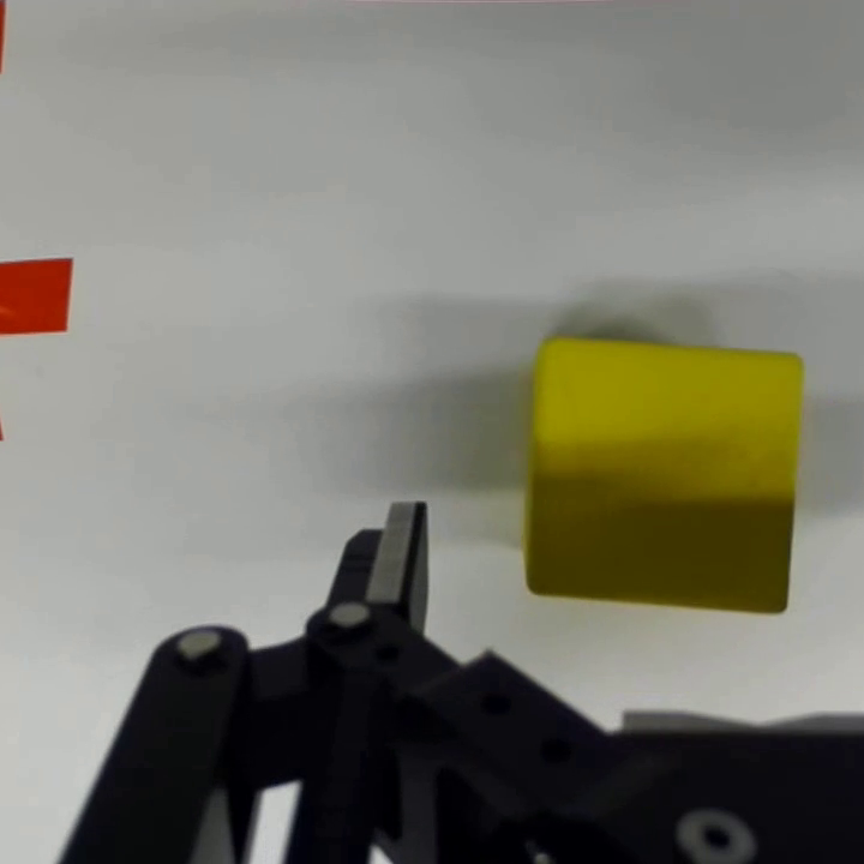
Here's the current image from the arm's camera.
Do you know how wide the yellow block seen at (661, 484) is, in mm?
50

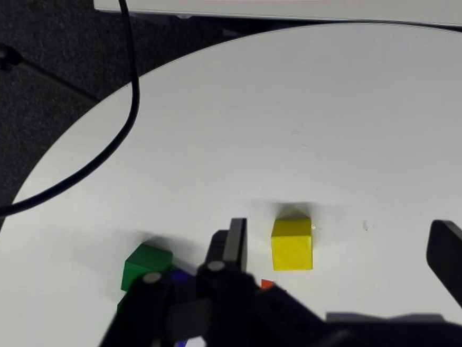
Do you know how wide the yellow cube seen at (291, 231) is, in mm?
49

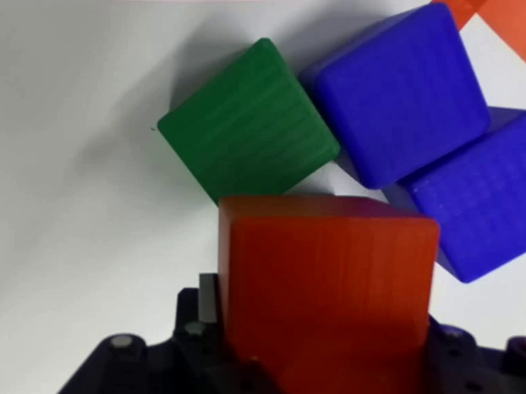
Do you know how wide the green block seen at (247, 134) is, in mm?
49

